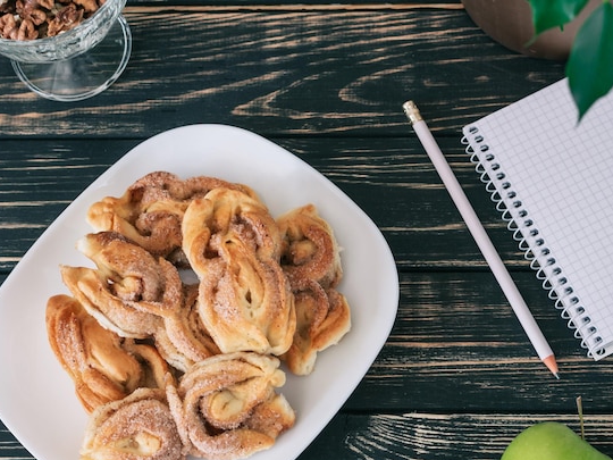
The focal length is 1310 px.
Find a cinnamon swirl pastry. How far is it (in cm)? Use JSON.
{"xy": [153, 210], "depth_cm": 78.9}
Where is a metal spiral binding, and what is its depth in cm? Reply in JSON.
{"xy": [531, 243], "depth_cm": 83.3}
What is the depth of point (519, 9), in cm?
81.3
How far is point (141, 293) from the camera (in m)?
0.759
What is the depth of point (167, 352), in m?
0.774
